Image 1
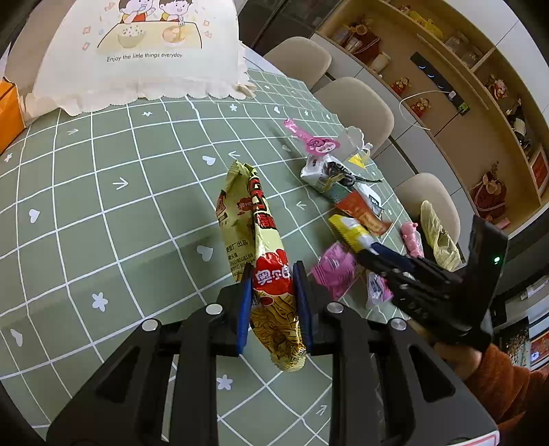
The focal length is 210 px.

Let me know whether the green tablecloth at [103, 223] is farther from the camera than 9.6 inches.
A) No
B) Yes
A
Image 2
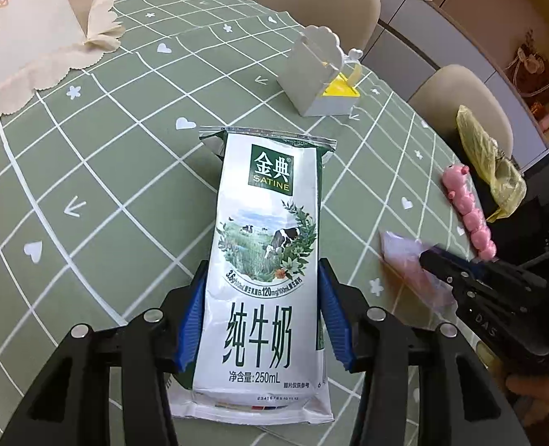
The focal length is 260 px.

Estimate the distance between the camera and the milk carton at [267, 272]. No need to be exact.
4 inches
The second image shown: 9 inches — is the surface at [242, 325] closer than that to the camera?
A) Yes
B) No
A
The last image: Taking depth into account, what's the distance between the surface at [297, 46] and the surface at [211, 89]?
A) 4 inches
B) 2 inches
A
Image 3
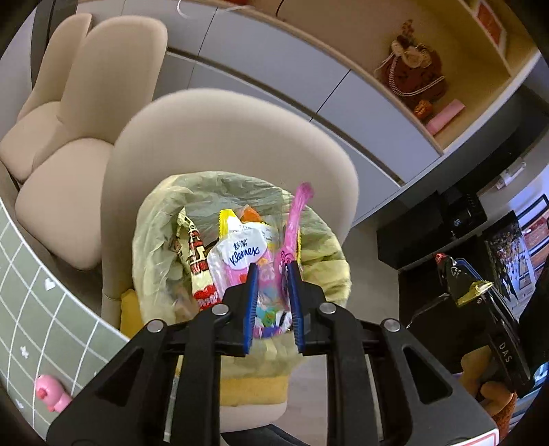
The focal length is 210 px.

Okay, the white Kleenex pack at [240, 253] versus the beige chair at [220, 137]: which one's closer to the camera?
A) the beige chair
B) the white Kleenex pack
B
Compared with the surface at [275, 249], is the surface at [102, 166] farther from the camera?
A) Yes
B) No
A
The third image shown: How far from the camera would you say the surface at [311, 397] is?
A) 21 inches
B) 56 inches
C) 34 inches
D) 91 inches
C
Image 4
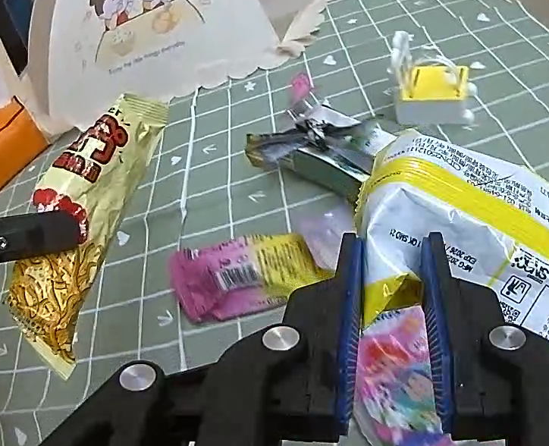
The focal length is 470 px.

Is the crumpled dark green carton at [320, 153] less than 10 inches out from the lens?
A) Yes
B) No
B
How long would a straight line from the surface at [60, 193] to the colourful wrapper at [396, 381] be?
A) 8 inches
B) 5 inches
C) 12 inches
A
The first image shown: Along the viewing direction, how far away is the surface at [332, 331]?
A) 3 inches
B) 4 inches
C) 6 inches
A
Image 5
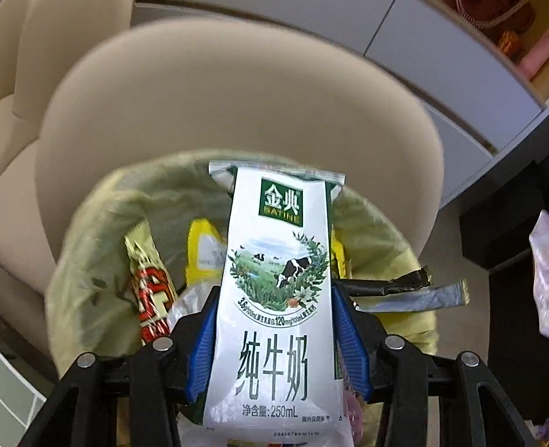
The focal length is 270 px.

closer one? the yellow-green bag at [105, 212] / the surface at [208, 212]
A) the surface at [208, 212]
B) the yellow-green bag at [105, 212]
B
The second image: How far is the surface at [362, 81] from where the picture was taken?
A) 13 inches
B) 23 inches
A
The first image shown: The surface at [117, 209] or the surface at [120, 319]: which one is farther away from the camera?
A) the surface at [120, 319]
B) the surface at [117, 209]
B
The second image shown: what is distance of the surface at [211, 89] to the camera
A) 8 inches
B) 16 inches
A
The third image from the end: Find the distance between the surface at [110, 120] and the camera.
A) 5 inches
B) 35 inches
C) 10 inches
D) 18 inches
D
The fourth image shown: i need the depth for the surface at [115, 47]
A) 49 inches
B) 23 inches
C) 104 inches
B
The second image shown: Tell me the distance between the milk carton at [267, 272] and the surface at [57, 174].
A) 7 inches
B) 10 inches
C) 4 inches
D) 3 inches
A
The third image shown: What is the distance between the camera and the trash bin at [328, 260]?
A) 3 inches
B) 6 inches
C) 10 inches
C
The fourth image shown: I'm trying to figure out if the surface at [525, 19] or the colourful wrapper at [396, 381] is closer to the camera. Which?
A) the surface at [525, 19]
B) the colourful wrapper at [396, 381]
B
